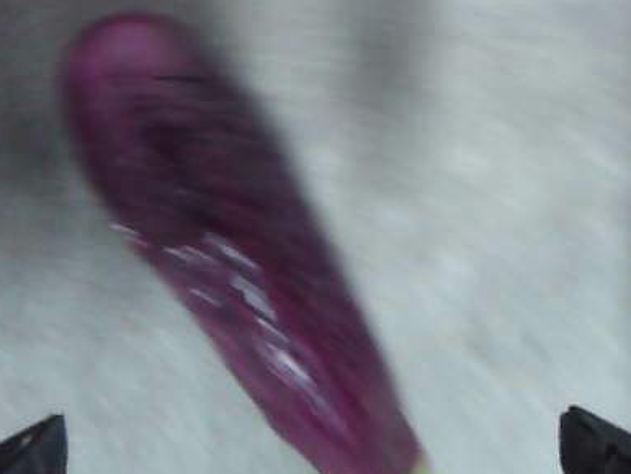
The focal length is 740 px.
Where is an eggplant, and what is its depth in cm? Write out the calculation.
Pixel: (246, 277)
Edge pixels: (195, 316), (321, 232)
Size in the image = sqrt((321 - 195)^2 + (316 - 232)^2) = 151 px
Real size: about 3.9 cm
Depth = focal length * real size / size in the image = 740 * 3.9 / 151 = 19.1 cm
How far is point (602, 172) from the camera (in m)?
0.27
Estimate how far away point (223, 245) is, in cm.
17.6
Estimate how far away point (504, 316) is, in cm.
25.7
